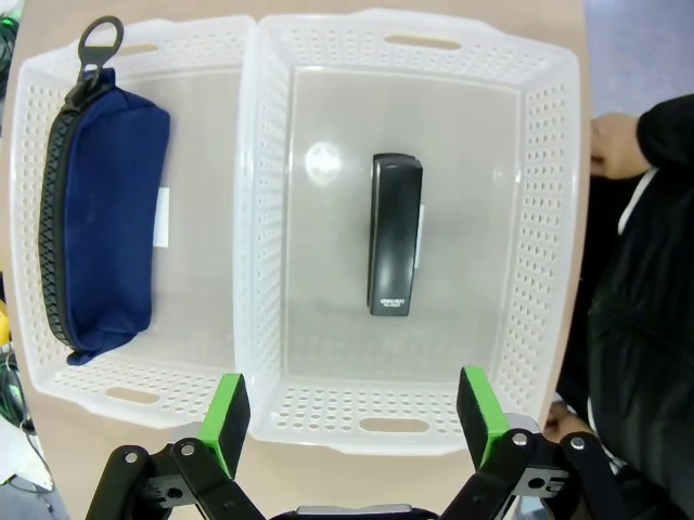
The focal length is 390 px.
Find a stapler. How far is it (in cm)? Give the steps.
Pixel: (396, 249)
Endpoints: (370, 233), (418, 236)
Apparent span = √((418 − 370)² + (236 − 233)²) = 48 px
Actual span ≈ 3.1 cm
Distance = focal length × actual span / apparent span = 390 × 3.1 / 48 = 25.2 cm
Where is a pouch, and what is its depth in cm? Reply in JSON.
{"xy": [101, 217], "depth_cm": 25.2}
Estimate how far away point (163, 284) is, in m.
0.318
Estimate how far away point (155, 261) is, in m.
0.314
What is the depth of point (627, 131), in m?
0.341
